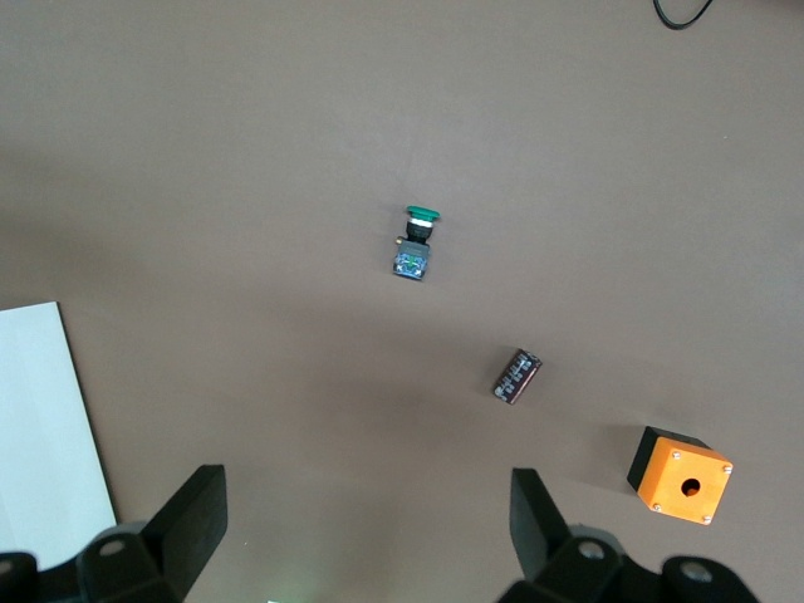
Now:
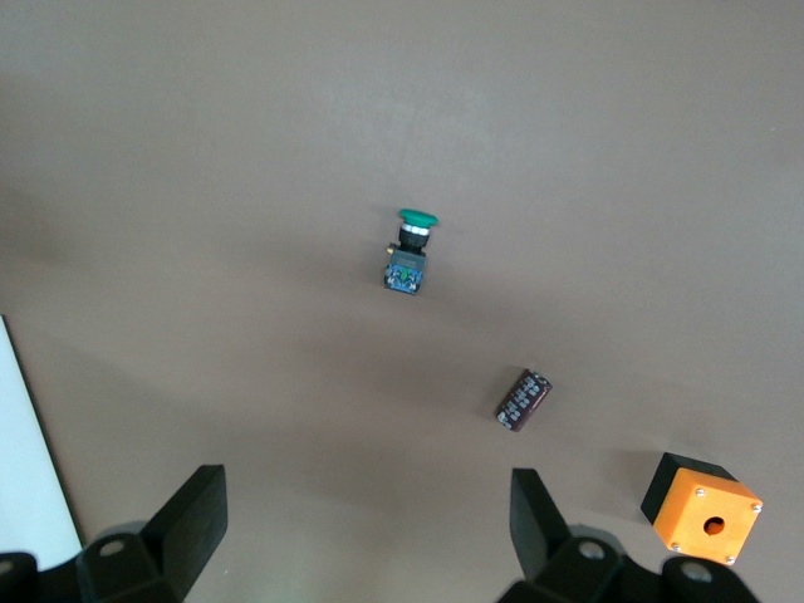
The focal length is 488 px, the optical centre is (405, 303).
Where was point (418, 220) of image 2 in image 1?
[423, 214]
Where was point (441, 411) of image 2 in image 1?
[444, 387]
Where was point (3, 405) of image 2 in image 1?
[55, 379]
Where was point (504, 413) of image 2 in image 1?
[500, 388]
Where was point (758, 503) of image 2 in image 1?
[728, 465]
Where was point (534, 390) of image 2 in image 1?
[526, 365]
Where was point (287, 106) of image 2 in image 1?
[311, 119]
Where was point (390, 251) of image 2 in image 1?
[398, 242]
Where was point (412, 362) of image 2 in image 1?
[418, 342]
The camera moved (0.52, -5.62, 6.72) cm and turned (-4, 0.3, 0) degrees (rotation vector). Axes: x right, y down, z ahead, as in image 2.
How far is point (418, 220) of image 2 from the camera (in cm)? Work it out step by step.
Match in image 1: (423, 214)
Lens distortion: small
Without the rotation = (423, 214) rotated by (4, -0.3, 0) degrees = (421, 178)
Disparity in y = 178 - 220 = -42 px
Pixels from centre = 178 - 303 = -125 px
Depth = (focal length × move down - pixels from centre × move ahead) / disparity = (488 × (-5.62) - (-125) × 6.72) / (-42) = (-2742.56 - (-840)) / (-42) = -1902.56 / (-42) = 45.3 cm
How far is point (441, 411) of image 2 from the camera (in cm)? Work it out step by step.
Match in image 1: (444, 387)
Lens distortion: small
Without the rotation = (444, 387) rotated by (4, -0.3, 0) degrees = (441, 352)
Disparity in y = 352 - 411 = -59 px
Pixels from centre = 352 - 303 = 49 px
Depth = (focal length × move down - pixels from centre × move ahead) / disparity = (488 × (-5.62) - 49 × 6.72) / (-59) = (-2742.56 - 329.28) / (-59) = -3071.84 / (-59) = 52.1 cm
